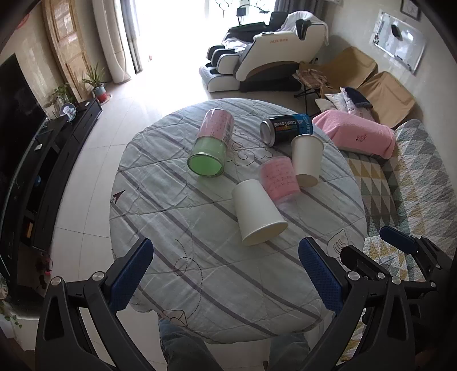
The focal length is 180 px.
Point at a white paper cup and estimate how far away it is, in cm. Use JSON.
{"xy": [260, 222], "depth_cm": 22.0}
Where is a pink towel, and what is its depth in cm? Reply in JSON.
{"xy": [351, 131], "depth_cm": 69.3}
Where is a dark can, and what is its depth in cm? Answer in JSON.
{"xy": [278, 129], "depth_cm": 32.2}
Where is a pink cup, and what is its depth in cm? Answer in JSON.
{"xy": [278, 179], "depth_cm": 27.2}
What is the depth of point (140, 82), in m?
1.763
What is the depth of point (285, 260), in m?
0.255
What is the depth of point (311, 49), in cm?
122.2
